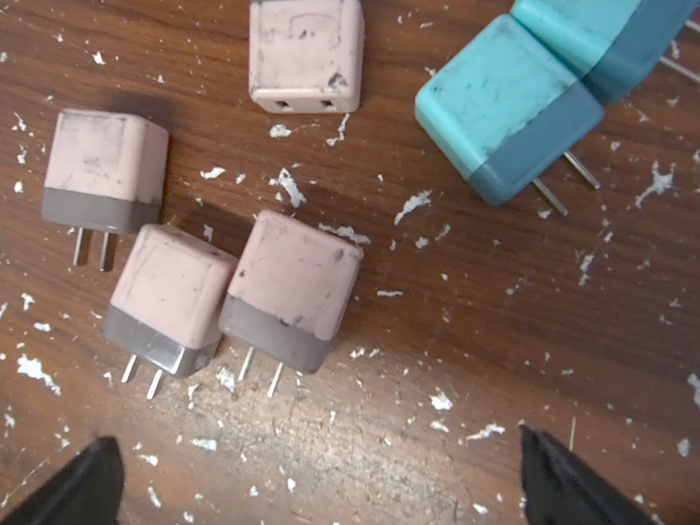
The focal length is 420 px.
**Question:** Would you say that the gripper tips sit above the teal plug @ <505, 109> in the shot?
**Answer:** No.

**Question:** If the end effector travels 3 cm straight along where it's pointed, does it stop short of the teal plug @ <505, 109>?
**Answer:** Yes.

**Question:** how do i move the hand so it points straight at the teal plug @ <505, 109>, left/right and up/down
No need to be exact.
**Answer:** Right by 6 cm, up by 6 cm.

